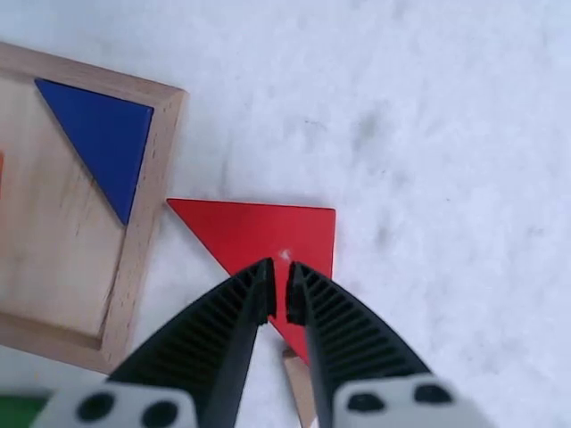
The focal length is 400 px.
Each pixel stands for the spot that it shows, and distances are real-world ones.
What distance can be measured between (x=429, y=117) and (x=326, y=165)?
0.047 meters

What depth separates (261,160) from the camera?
0.549 feet

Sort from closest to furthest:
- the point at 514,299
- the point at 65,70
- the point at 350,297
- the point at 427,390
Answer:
the point at 427,390
the point at 350,297
the point at 65,70
the point at 514,299

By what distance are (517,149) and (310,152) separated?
8.7cm

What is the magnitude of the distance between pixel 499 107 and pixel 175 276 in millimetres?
153

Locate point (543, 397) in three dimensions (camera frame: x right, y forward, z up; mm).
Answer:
(112, 180, -82)

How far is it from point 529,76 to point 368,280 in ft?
0.355

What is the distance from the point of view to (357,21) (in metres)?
0.164

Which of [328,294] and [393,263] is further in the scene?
[393,263]

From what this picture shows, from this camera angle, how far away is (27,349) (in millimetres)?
167

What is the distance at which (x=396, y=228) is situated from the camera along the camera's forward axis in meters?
0.172

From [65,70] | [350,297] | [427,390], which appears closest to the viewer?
[427,390]

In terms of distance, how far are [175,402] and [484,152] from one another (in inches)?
5.99

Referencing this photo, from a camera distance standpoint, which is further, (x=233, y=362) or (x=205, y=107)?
(x=205, y=107)

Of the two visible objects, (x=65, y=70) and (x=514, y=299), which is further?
(x=514, y=299)

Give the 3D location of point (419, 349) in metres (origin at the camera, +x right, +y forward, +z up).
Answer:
(0.055, 0.177, -0.059)

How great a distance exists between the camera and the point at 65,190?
0.539 feet

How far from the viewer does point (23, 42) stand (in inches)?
6.33

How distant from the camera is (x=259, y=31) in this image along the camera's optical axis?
163 millimetres

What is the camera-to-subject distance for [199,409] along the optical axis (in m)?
0.075

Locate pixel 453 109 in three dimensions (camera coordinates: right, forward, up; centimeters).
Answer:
(6.6, 16.8, 4.4)

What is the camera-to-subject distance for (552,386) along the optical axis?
0.180 m

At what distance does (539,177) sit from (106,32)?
188 mm
